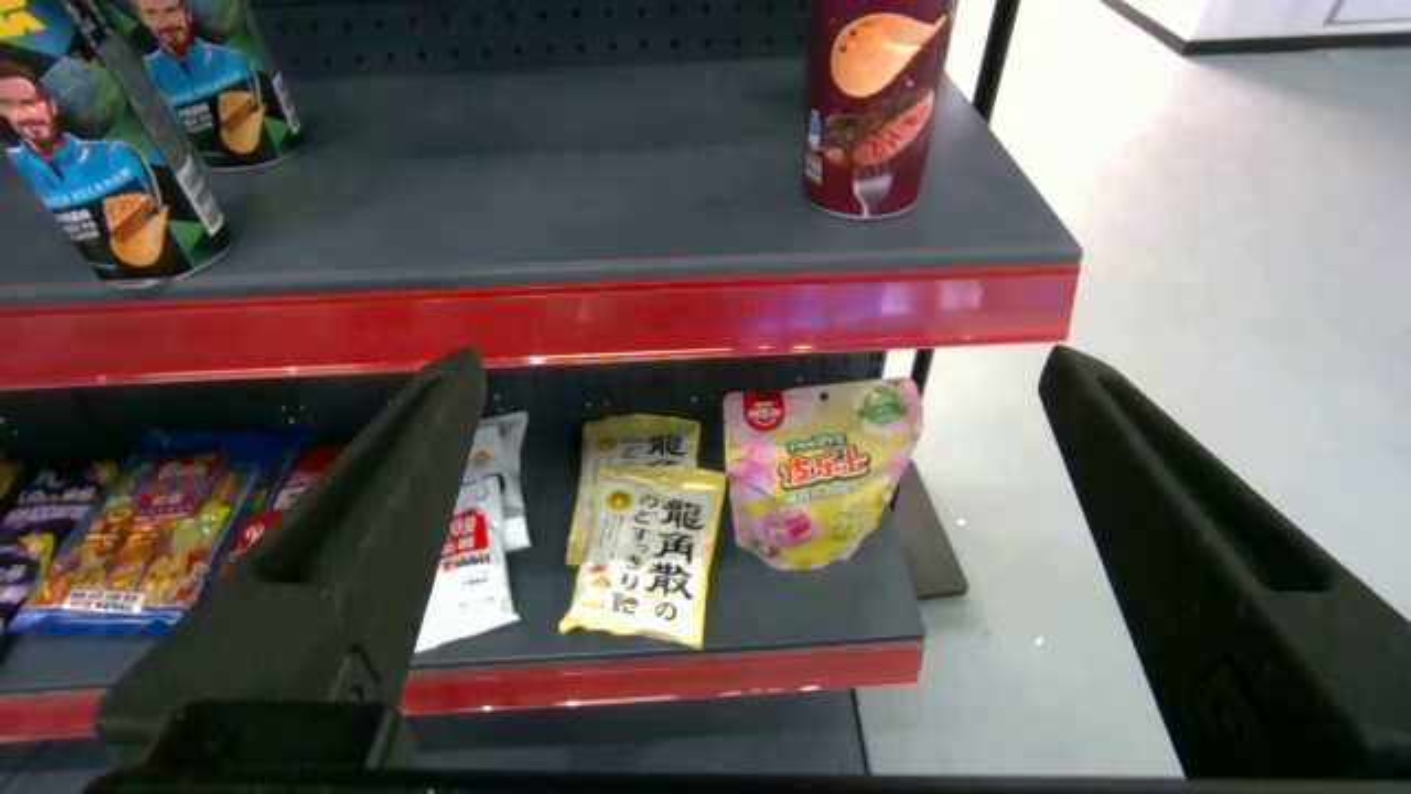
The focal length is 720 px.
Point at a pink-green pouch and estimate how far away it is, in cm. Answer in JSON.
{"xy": [827, 468], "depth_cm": 67.6}
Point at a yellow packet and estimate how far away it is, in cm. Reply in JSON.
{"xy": [644, 550], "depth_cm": 73.1}
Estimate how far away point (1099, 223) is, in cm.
216.6
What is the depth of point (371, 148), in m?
0.47
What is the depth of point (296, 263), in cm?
36.4
